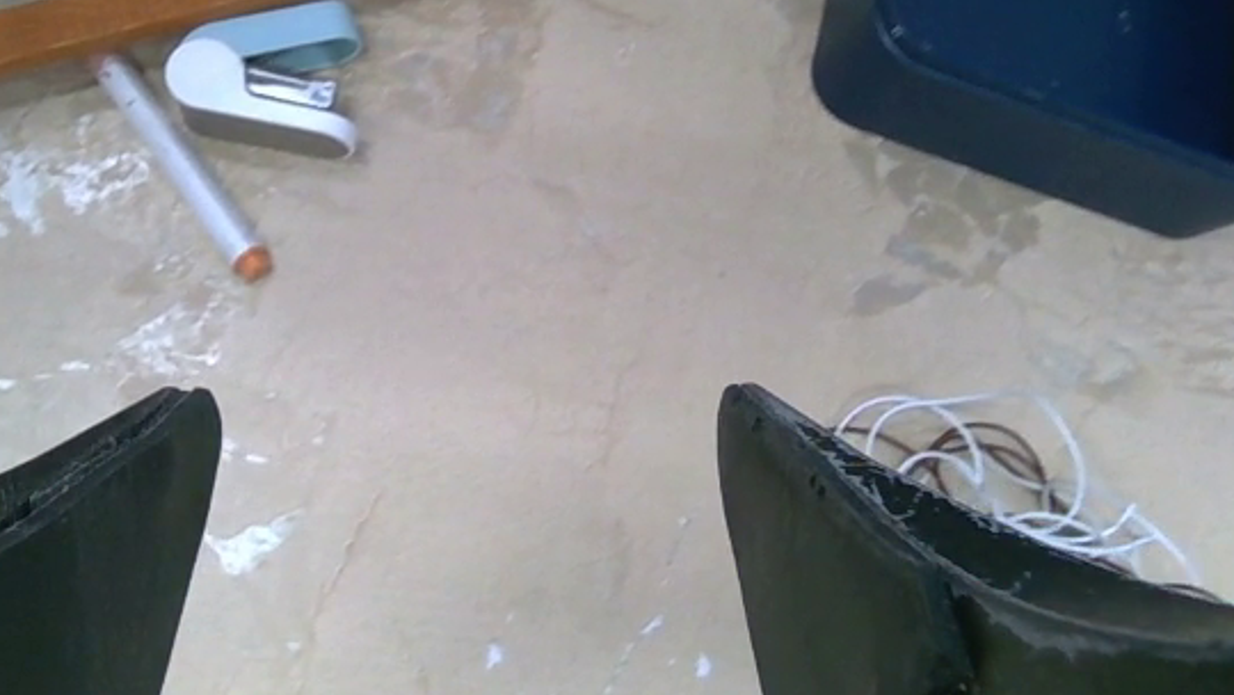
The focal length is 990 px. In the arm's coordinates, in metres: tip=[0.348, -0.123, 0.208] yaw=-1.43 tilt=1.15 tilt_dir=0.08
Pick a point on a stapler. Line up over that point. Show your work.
Stapler: at (247, 97)
Where the gripper would land: (401, 493)
Error right in the picture: about -0.058 m
Error up in the picture: about 0.125 m
Picture right, in the arm's axes = (cos(yaw), sin(yaw)) = (cos(-1.43), sin(-1.43)) = (0.140, -0.990)
Picture up, in the arm's axes = (-sin(yaw), cos(yaw)) = (0.990, 0.140)
Move = error right * picture right + error up * picture up = -0.058 * (0.140, -0.990) + 0.125 * (0.990, 0.140) = (0.116, 0.075) m
Goal = tip + move = (0.348, -0.123) + (0.116, 0.075) = (0.464, -0.048) m
Distance to move = sqrt(0.116^2 + 0.075^2) = 0.138 m
Lined up to begin with (within 0.02 m)? 0.138 >= 0.02, so no
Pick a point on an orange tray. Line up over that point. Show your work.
Orange tray: at (74, 10)
Where the gripper would land: (401, 493)
Error right in the picture: about -0.116 m
Error up in the picture: about 0.150 m
Picture right, in the arm's axes = (cos(yaw), sin(yaw)) = (cos(-1.43), sin(-1.43)) = (0.140, -0.990)
Picture up, in the arm's axes = (-sin(yaw), cos(yaw)) = (0.990, 0.140)
Move = error right * picture right + error up * picture up = -0.116 * (0.140, -0.990) + 0.150 * (0.990, 0.140) = (0.132, 0.136) m
Goal = tip + move = (0.348, -0.123) + (0.132, 0.136) = (0.480, 0.013) m
Distance to move = sqrt(0.132^2 + 0.136^2) = 0.190 m
Lined up to begin with (within 0.02 m)? 0.190 >= 0.02, so no
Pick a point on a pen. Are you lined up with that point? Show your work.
Pen: at (227, 227)
Where the gripper would land: (401, 493)
Error right in the picture: about -0.063 m
Error up in the picture: about 0.085 m
Picture right, in the arm's axes = (cos(yaw), sin(yaw)) = (cos(-1.43), sin(-1.43)) = (0.140, -0.990)
Picture up, in the arm's axes = (-sin(yaw), cos(yaw)) = (0.990, 0.140)
Move = error right * picture right + error up * picture up = -0.063 * (0.140, -0.990) + 0.085 * (0.990, 0.140) = (0.075, 0.074) m
Goal = tip + move = (0.348, -0.123) + (0.075, 0.074) = (0.423, -0.049) m
Distance to move = sqrt(0.075^2 + 0.074^2) = 0.105 m
Lined up (within 0.02 m)? 0.105 >= 0.02, so no
